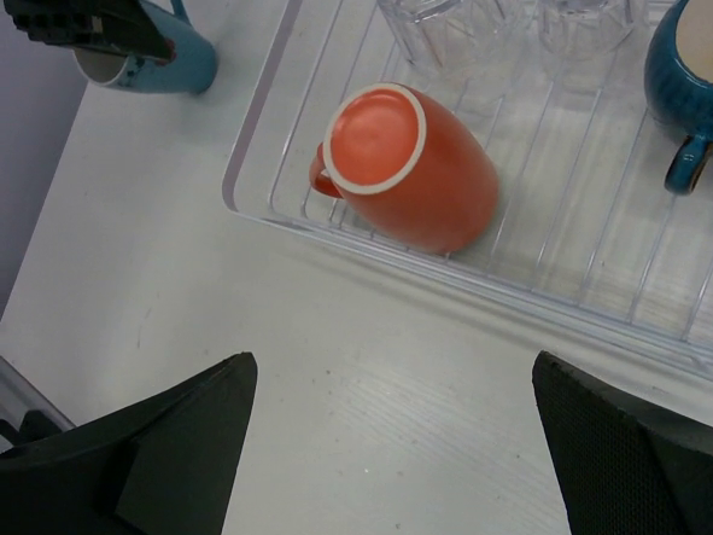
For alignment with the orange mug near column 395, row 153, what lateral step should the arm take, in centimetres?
0.1 centimetres to the right

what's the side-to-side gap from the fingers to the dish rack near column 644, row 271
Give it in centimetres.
15.0 centimetres to the right

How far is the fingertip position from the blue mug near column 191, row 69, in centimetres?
around 42.0 centimetres

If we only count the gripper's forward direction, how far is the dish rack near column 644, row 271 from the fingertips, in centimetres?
around 11.0 centimetres

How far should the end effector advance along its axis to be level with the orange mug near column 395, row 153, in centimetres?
around 11.5 centimetres

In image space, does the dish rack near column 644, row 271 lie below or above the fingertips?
above

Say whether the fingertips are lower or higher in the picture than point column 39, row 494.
higher

